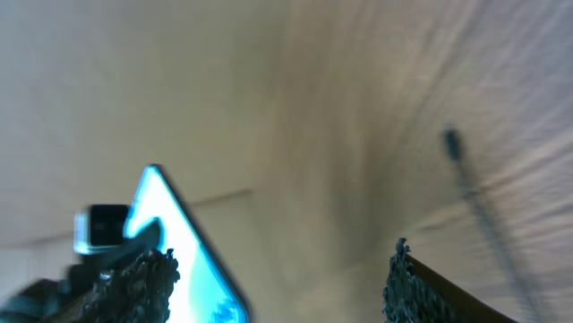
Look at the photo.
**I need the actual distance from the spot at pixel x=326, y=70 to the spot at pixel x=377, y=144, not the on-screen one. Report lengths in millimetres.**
132 mm

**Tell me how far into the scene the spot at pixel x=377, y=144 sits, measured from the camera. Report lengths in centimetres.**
33.9 cm

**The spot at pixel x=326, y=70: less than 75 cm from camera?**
yes

